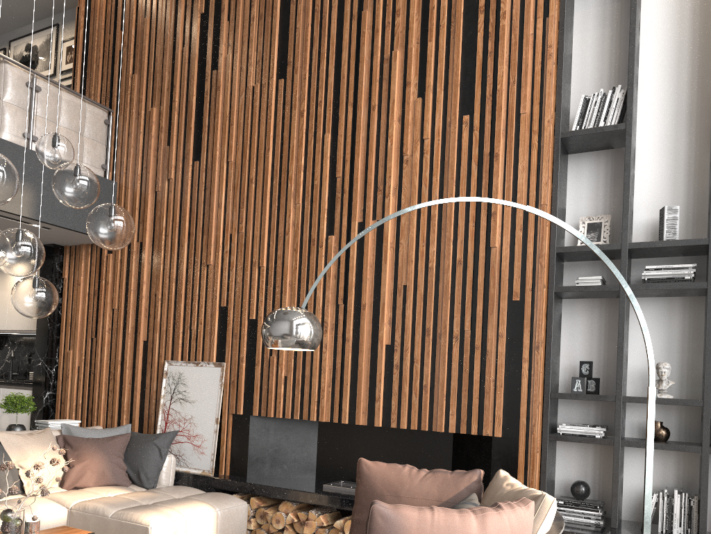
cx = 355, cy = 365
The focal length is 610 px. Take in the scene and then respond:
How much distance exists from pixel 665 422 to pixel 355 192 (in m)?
2.86

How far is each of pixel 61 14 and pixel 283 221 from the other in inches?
195

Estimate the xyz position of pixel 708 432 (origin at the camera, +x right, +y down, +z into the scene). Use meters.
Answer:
(2.20, 0.42, 3.79)

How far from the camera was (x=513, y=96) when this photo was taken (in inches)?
169

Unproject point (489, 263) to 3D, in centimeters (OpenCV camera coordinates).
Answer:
(96, -74, 435)

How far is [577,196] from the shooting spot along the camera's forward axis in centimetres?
455

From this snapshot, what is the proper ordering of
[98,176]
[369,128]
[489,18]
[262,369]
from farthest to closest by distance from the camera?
1. [98,176]
2. [262,369]
3. [369,128]
4. [489,18]

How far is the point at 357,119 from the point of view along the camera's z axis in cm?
489

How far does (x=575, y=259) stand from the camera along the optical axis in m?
4.45

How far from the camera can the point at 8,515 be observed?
115 inches

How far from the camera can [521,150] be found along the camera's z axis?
4.26 metres

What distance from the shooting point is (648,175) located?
4324 millimetres

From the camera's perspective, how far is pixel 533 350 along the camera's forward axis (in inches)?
164

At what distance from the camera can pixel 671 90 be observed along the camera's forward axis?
4282 mm

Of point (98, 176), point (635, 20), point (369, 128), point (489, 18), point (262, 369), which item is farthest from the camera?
point (98, 176)

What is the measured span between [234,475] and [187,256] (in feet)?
6.87

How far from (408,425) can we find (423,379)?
1.18 ft

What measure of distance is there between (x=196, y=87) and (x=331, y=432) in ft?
11.5

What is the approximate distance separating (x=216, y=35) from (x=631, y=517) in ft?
17.9

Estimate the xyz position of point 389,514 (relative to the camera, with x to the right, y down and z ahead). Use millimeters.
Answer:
(127, 559, 2286)

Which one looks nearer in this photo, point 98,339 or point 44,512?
point 44,512

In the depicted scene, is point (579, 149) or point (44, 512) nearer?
point (44, 512)

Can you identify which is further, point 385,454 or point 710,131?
point 385,454
